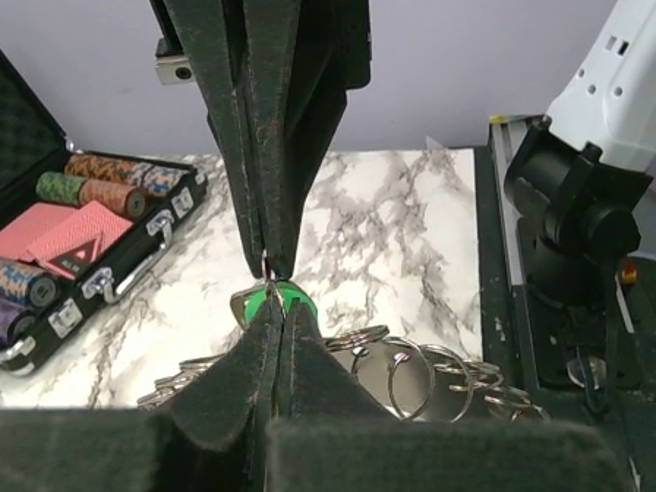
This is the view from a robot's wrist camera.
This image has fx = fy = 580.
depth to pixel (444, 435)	3.3 cm
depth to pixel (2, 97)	68.2 cm
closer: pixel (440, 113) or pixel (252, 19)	pixel (252, 19)
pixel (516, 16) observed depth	64.1 cm
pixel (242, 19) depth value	15.5 cm
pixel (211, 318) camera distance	52.0 cm
